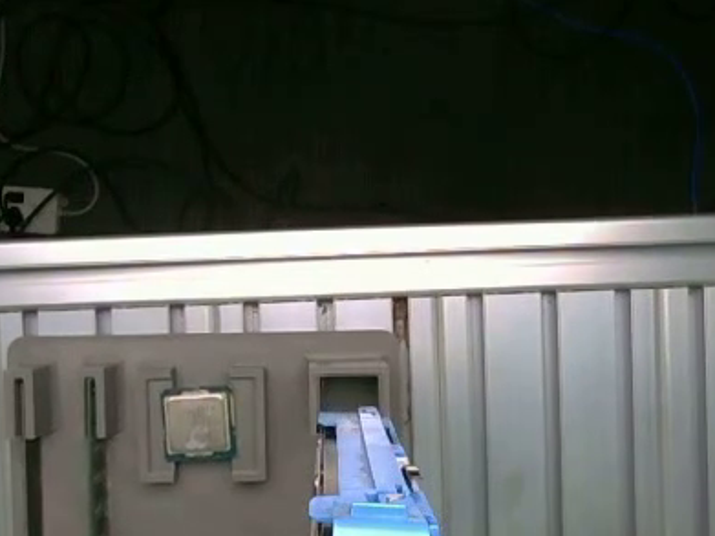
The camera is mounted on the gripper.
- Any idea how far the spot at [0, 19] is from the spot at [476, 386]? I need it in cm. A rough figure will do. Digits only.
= 115
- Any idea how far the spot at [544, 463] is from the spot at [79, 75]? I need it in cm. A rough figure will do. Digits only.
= 107
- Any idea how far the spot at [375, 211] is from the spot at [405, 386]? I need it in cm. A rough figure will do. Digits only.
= 84
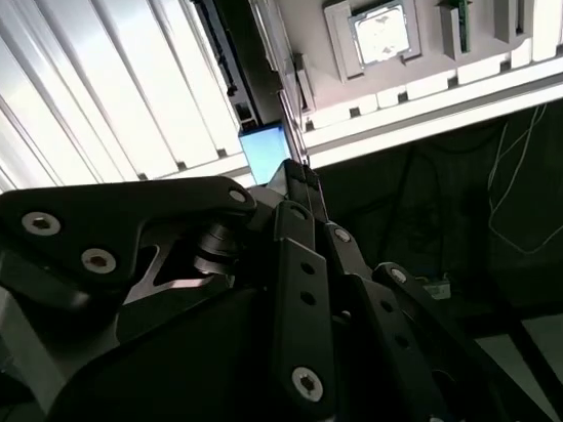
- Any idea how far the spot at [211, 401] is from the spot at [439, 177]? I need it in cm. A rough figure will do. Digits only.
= 135
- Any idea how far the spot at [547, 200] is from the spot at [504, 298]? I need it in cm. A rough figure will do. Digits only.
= 44
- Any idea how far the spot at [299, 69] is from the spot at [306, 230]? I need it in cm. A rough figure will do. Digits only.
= 19
